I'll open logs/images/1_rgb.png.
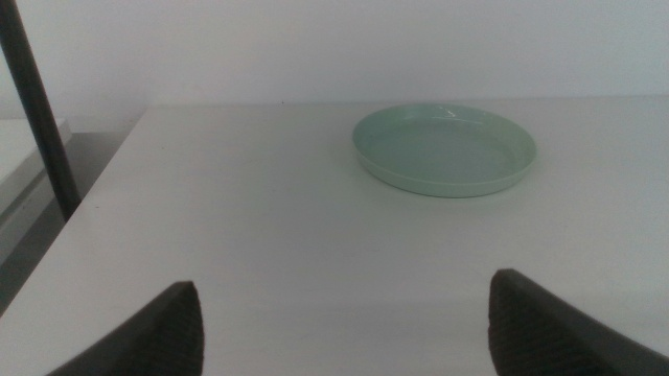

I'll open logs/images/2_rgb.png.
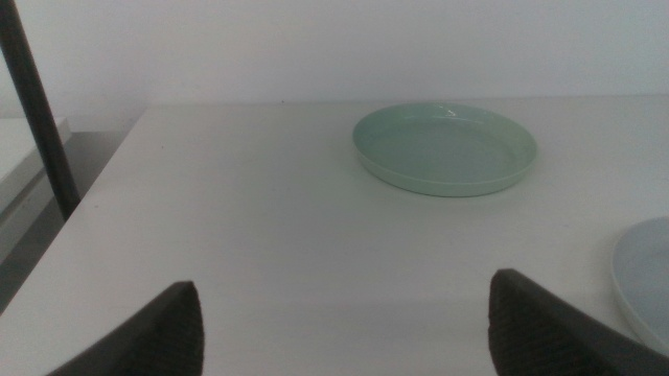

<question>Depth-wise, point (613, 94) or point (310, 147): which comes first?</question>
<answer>point (310, 147)</answer>
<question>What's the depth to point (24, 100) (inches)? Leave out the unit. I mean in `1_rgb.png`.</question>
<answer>14.8</answer>
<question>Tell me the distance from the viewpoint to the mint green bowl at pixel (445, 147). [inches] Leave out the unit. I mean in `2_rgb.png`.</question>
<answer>20.2</answer>
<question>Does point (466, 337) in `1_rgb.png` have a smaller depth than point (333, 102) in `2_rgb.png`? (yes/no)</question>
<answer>Yes</answer>
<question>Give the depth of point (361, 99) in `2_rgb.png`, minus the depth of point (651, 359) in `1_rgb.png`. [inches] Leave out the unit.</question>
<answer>21.9</answer>
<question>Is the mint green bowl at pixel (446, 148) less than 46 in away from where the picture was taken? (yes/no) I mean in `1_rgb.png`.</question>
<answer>Yes</answer>
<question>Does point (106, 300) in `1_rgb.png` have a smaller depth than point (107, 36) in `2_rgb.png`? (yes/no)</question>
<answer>Yes</answer>
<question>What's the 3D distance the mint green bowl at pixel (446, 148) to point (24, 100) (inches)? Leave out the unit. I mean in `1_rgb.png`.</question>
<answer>15.4</answer>
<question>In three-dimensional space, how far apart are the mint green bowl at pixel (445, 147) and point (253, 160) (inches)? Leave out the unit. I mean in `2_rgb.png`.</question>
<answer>8.1</answer>
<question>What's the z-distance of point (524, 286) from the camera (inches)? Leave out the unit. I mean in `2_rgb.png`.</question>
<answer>4.0</answer>
